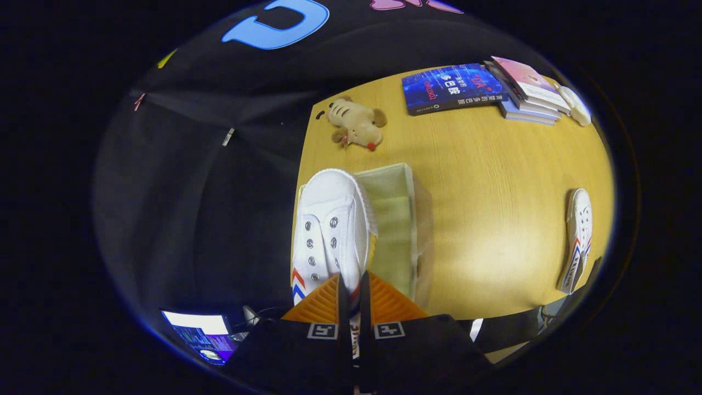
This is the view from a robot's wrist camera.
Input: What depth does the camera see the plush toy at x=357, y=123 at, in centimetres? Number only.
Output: 42.6
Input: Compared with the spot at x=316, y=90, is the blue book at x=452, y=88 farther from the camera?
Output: nope
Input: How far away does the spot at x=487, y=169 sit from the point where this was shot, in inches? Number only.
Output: 11.5
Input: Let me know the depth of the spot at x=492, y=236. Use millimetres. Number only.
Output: 266
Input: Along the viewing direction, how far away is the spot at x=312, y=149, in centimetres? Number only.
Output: 60.9
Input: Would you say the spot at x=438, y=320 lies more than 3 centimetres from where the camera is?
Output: yep
